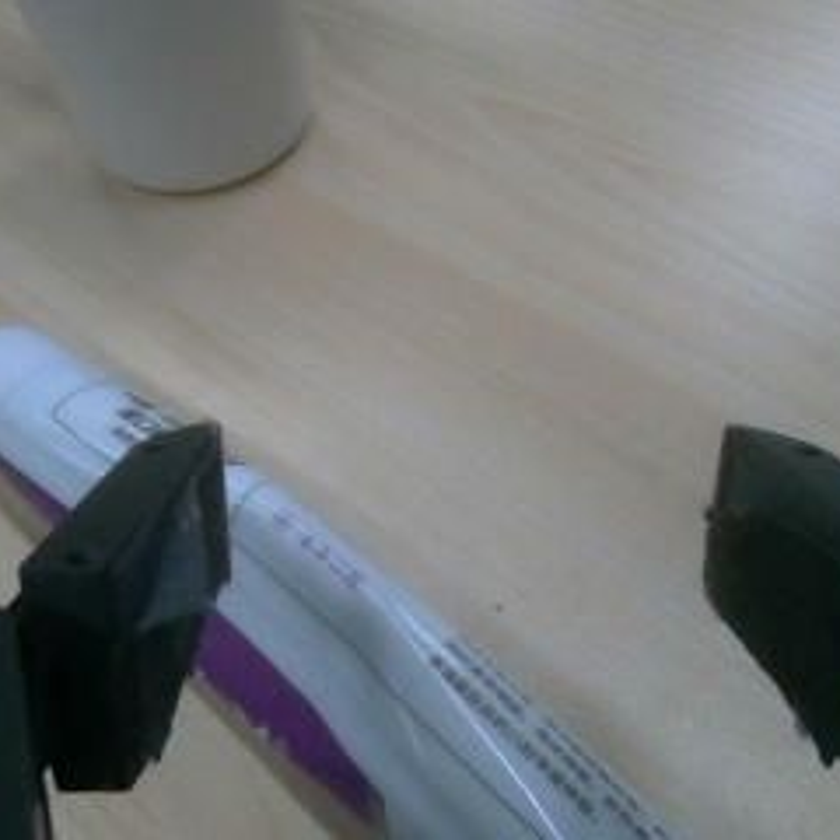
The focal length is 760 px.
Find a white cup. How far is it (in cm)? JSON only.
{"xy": [180, 71], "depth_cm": 19.1}
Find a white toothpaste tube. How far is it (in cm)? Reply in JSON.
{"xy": [386, 708], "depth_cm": 11.2}
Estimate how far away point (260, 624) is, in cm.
12.6
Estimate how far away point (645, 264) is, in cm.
19.9
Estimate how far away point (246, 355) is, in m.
0.189
